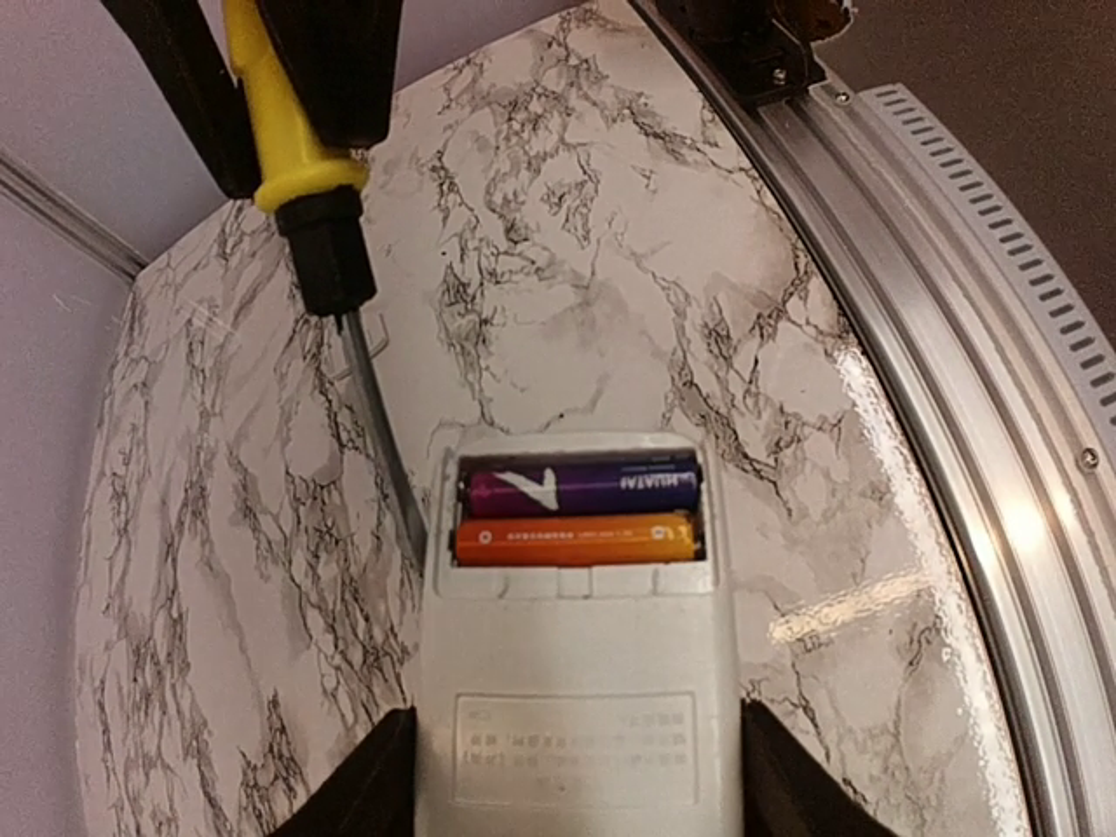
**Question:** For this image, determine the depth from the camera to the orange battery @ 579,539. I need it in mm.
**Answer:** 102mm

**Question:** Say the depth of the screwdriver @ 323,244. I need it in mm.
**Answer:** 81mm

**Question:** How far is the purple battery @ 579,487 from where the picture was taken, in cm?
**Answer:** 10.7cm

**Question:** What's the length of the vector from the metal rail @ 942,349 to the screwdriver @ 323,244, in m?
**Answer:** 0.281m

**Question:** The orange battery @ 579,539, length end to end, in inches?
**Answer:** 1.7in

